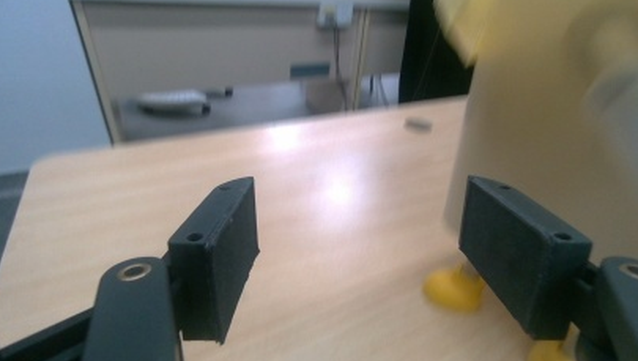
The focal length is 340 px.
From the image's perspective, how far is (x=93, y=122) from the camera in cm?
131.1

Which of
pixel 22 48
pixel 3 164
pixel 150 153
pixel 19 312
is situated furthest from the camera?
pixel 3 164

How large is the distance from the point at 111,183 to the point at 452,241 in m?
0.38

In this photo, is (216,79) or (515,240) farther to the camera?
(216,79)

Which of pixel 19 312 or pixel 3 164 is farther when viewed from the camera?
pixel 3 164

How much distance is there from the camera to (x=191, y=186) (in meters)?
0.39

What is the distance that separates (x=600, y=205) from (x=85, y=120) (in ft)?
5.05

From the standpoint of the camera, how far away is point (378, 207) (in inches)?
15.06

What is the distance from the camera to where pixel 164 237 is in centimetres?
31.8

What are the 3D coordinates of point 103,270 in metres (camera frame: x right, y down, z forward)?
(-0.177, 0.074, 0.281)

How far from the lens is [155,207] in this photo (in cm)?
35.4

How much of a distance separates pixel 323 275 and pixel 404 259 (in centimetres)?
7.8

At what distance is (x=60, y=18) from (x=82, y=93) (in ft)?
0.82

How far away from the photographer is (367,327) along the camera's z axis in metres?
0.25

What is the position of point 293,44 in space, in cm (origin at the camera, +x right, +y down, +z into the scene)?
(-11.2, -60.5, 152.7)

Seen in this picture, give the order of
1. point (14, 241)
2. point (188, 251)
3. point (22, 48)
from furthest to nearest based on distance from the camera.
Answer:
point (22, 48) > point (14, 241) > point (188, 251)

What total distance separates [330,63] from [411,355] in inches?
62.11

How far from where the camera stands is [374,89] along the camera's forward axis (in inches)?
80.34

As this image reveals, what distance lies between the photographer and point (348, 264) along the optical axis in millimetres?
307

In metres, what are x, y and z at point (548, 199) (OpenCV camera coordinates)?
(0.128, 0.010, 0.187)

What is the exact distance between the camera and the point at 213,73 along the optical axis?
144.4cm

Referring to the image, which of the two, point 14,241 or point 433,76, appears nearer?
point 14,241

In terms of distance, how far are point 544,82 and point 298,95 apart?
2284 mm
